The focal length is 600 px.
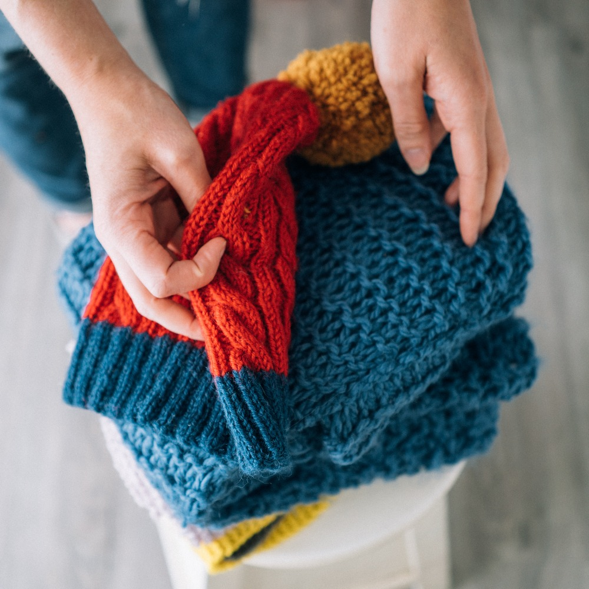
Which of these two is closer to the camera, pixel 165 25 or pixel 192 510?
pixel 192 510

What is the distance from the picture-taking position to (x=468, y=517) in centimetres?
104

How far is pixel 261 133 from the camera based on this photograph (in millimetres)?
517

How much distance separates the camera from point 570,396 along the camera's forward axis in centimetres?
113

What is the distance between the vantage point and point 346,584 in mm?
858

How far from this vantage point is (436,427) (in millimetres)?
648

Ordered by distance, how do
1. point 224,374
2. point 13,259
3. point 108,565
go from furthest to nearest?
1. point 13,259
2. point 108,565
3. point 224,374

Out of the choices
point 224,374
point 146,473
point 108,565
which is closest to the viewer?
point 224,374

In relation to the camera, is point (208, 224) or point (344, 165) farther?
point (344, 165)

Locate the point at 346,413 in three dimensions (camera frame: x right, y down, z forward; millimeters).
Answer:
(46, 107, 538)

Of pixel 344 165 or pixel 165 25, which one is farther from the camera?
pixel 165 25

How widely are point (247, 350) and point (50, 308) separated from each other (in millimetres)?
911

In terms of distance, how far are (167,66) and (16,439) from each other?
758mm

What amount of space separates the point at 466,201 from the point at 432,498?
32 centimetres

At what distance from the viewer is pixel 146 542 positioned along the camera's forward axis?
102 centimetres

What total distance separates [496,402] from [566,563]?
49cm

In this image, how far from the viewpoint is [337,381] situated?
20.8 inches

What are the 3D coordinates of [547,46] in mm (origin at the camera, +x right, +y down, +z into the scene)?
(655, -641, 1548)

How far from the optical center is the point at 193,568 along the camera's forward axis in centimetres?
67

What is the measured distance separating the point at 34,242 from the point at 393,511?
102cm

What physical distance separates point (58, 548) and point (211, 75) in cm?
89

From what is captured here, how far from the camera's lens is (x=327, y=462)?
0.61 metres

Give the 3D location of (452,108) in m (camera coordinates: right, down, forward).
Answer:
(0.14, -0.17, 0.55)
